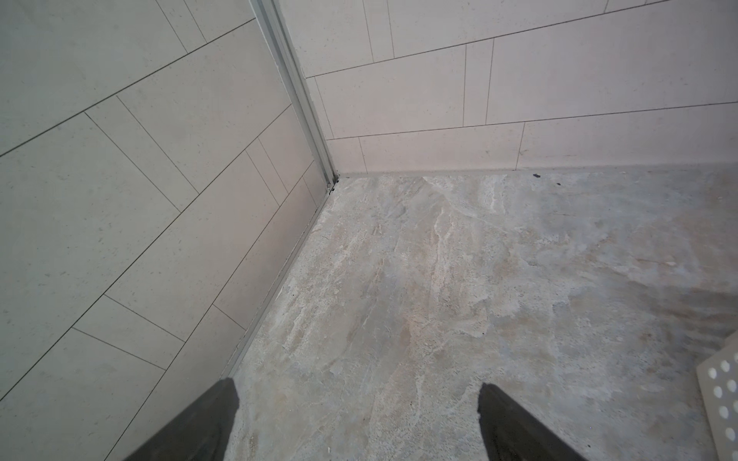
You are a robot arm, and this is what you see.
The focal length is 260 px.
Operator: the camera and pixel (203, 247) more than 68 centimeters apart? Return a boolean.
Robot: false
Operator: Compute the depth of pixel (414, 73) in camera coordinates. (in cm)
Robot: 42.8 centimeters
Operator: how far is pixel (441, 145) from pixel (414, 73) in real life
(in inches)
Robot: 5.1 inches
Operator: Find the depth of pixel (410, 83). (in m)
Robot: 0.441 meters
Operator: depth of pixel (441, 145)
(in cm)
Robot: 49.4 centimeters
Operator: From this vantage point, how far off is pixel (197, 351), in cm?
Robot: 37.1 centimeters
